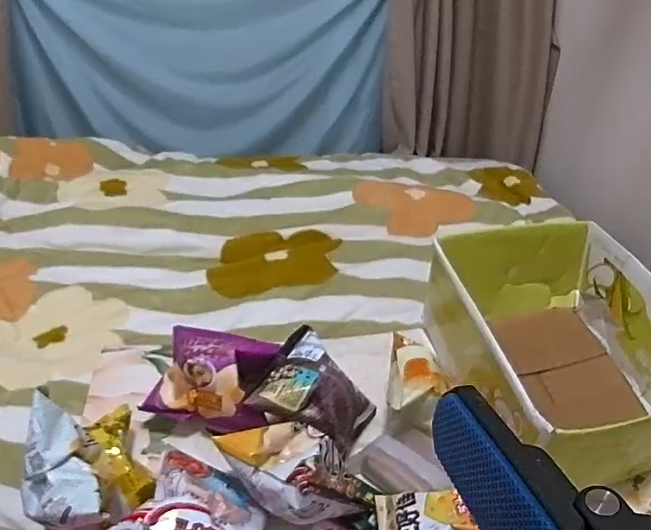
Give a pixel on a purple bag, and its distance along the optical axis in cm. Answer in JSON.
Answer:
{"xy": [204, 373], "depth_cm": 46.7}

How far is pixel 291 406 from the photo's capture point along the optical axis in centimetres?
45.0

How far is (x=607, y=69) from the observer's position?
1.261m

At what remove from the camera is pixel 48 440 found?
1.086ft

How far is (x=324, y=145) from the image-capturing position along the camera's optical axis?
1.803 m

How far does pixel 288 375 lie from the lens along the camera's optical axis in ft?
1.534

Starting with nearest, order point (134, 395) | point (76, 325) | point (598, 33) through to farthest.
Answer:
point (134, 395), point (76, 325), point (598, 33)

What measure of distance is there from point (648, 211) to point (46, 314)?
1.399 m

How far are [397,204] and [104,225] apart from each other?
2.211ft

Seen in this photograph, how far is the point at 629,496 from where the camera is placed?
44.5 centimetres

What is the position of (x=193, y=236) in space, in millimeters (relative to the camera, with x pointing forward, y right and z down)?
(1113, -281, -60)

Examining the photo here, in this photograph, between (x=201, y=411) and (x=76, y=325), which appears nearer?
(x=201, y=411)

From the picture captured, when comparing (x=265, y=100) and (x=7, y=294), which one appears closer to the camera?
(x=7, y=294)

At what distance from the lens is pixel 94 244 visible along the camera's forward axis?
105.6 centimetres

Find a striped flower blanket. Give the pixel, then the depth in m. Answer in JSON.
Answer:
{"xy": [178, 243], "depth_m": 1.091}

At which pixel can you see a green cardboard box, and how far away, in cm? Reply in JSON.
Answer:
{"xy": [566, 347], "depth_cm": 62.8}

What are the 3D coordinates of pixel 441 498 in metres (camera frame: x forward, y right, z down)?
(0.379, 0.097, 0.179)

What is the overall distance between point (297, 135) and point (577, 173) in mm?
933

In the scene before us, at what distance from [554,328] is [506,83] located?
120.3 cm

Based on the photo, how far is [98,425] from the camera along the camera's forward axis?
0.429 meters
